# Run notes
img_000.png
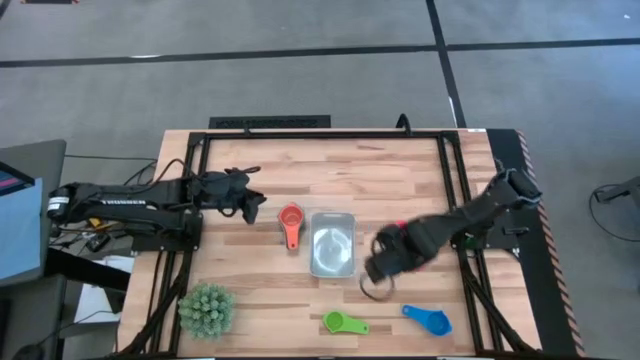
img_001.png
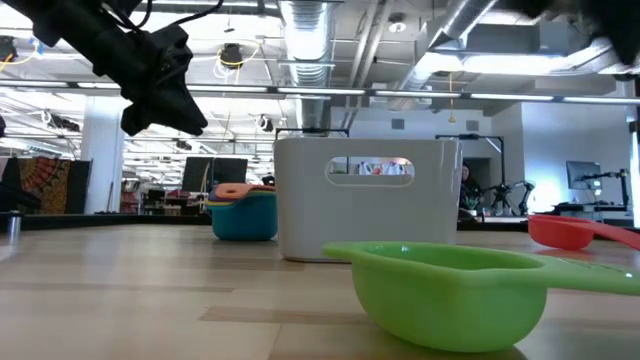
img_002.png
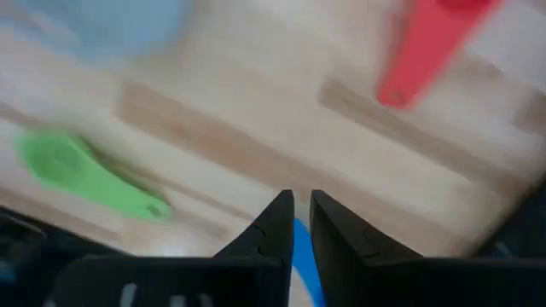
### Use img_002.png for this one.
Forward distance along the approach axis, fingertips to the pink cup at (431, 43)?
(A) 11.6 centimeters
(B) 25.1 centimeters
A

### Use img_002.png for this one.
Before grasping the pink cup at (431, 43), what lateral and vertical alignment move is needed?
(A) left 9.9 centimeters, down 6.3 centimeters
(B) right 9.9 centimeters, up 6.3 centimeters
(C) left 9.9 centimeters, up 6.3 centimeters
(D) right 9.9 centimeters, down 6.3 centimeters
B

